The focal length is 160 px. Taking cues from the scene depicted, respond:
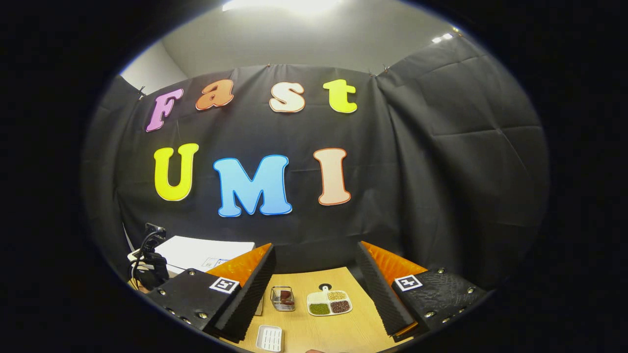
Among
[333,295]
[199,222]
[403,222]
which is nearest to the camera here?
[333,295]

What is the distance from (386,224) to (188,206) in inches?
37.72

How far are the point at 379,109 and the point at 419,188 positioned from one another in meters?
0.547

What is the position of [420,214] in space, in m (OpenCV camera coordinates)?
(0.492, 0.184, 0.596)

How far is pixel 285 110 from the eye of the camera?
69.0 cm

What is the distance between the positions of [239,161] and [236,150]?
0.194 feet

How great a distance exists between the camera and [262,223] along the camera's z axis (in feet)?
2.123

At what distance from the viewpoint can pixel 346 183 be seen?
74.3cm

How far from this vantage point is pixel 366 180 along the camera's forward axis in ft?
2.494

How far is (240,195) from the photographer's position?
62.5 cm

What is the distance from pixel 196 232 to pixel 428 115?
4.049ft

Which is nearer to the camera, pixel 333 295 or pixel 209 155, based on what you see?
pixel 333 295

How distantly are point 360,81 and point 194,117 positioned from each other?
38.57 inches

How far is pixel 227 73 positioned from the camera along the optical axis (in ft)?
1.909

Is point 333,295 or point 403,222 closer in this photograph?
point 333,295

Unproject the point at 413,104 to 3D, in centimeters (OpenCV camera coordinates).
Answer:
(50.0, -43.3, 59.4)

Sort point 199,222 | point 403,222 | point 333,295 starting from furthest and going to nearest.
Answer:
point 403,222, point 199,222, point 333,295

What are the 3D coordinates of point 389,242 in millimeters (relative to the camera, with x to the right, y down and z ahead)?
(387, 372, 689)

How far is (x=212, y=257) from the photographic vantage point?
1.178 ft

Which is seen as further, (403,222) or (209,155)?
(403,222)

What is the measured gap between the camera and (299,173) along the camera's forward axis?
704 millimetres

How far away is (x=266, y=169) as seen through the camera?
668mm

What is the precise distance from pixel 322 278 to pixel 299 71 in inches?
48.20
